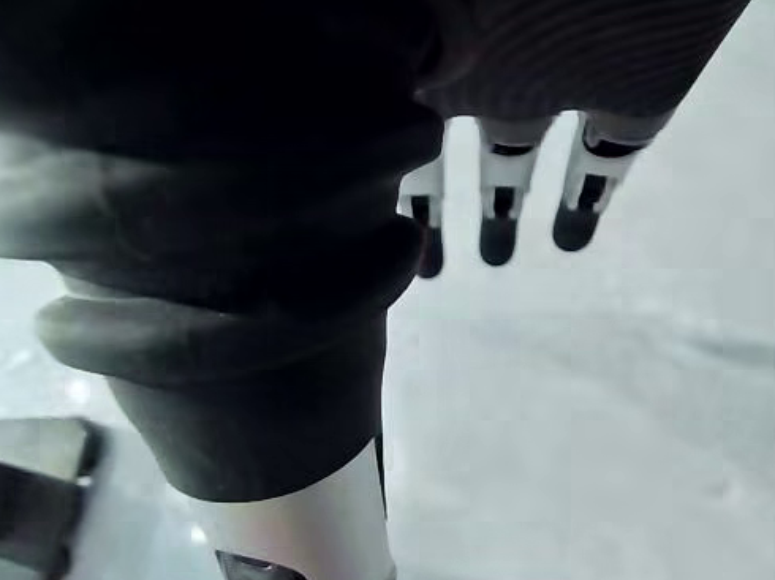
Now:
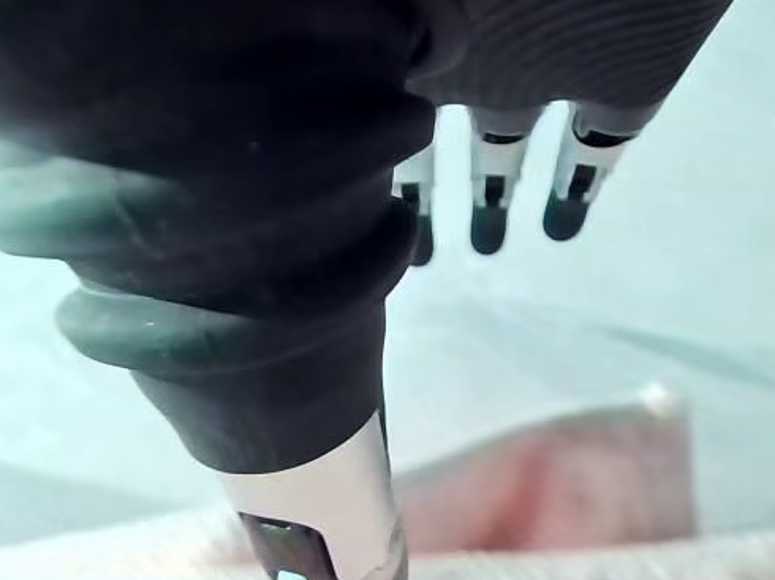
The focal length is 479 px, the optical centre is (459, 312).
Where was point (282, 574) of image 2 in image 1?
on the gripper
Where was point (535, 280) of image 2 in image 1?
[689, 311]
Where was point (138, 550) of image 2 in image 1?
out of view
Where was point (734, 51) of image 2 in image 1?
out of view
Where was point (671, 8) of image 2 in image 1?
on the gripper
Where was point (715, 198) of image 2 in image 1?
out of view
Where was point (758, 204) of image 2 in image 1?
out of view
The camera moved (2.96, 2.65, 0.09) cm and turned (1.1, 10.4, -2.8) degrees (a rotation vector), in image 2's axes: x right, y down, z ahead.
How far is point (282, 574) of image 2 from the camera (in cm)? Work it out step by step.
In image 1: it moves with the camera, so can't triangulate
Depth ≈ 9.3 cm
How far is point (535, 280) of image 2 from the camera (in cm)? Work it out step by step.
In image 1: (689, 311)
Lens distortion: small
With the camera's turn undone = (689, 311) rotated by (-1.1, -10.4, 2.8) degrees = (589, 328)
Parallax in x = 589 − 535 = 54 px
Pixels from centre = 589 − 459 = 130 px
Depth = (focal length × move right − pixels from centre × move ahead) / parallax = (479 × 2.96 − 130 × 0.09) / 54 = (1417.84 − 11.7) / 54 = 1406.14 / 54 = 26.0 cm
